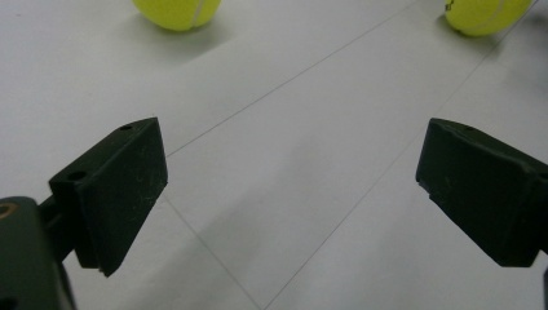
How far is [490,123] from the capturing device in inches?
8.57

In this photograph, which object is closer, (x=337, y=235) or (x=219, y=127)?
(x=337, y=235)

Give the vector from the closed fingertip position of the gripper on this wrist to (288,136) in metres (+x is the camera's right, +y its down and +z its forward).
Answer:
(0.005, -0.007, 0.070)

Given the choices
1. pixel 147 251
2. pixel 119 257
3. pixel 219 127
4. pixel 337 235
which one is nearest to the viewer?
pixel 119 257

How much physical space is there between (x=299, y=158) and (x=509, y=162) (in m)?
0.114

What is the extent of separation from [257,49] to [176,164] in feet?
0.377

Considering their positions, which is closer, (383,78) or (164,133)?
(164,133)

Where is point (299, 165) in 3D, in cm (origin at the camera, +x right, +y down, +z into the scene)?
(1.5, 0.6, 16.7)

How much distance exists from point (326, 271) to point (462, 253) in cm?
8.1

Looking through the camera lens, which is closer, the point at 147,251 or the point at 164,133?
the point at 147,251

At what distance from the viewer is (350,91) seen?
0.210m

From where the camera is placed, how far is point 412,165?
0.598ft

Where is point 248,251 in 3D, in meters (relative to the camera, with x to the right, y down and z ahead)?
(-0.012, 0.047, 0.136)

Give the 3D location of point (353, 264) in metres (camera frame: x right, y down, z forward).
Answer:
(0.040, 0.055, 0.142)

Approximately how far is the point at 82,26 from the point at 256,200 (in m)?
0.179

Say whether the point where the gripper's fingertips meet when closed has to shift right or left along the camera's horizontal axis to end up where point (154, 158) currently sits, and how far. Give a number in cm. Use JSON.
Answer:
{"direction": "left", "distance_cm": 4.2}

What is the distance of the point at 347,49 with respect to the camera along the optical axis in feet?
0.777

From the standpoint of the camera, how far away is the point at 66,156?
145 mm

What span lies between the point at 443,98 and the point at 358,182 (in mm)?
120

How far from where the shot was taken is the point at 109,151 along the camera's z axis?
2.73 inches

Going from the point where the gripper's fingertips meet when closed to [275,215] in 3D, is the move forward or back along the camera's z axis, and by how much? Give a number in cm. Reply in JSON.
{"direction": "forward", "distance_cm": 4.1}

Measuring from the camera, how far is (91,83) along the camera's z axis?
173 millimetres

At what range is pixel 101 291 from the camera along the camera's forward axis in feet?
0.383

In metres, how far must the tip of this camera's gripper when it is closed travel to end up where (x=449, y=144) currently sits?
0.053

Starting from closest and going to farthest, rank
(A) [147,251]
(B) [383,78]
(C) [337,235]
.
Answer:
1. (A) [147,251]
2. (C) [337,235]
3. (B) [383,78]

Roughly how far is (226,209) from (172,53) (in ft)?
0.405

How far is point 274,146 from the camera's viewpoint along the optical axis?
171 millimetres
